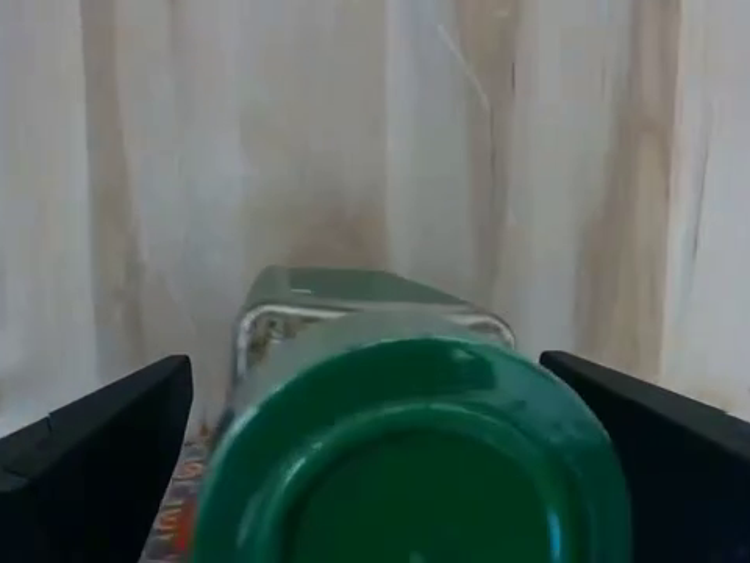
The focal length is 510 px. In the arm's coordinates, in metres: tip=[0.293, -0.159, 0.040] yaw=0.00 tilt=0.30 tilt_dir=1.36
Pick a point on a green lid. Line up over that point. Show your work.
Green lid: pixel (411, 460)
Spot straight below the gripper: (359, 374)
Gap right in the image ≈ -0.003 m
Gap up in the image ≈ 0.003 m
Image right, in the arm's axes = (cos(yaw), sin(yaw)) = (cos(0.00), sin(0.00)) = (1.000, 0.000)
Image up, in the arm's axes = (-sin(yaw), cos(yaw)) = (0.000, 1.000)
Move = gap right × image right + gap up × image up = -0.003 × (1.000, 0.000) + 0.003 × (0.000, 1.000) = (-0.003, 0.003) m
Target = tip + move = (0.293, -0.159) + (-0.003, 0.003) = (0.290, -0.156) m
Length of the move = √((-0.003)² + 0.003²) = 0.004 m
Already lined up (within 0.02 m)? 0.004 < 0.02, so yes
